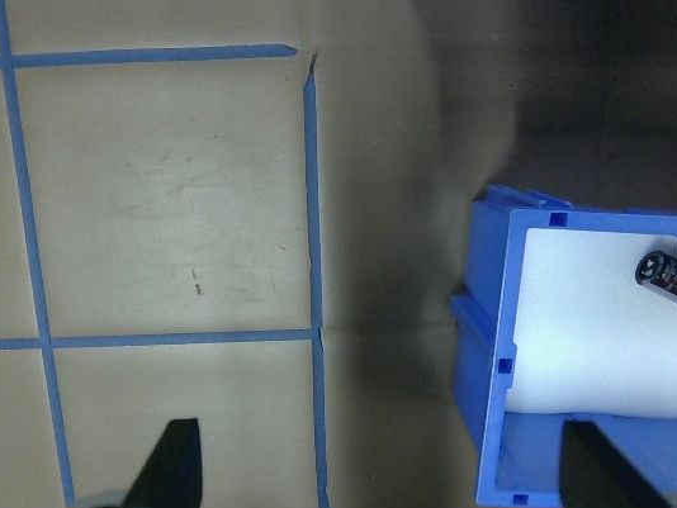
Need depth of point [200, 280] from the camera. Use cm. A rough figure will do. 50
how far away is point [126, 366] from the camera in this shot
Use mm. 518
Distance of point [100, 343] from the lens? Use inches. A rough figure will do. 20
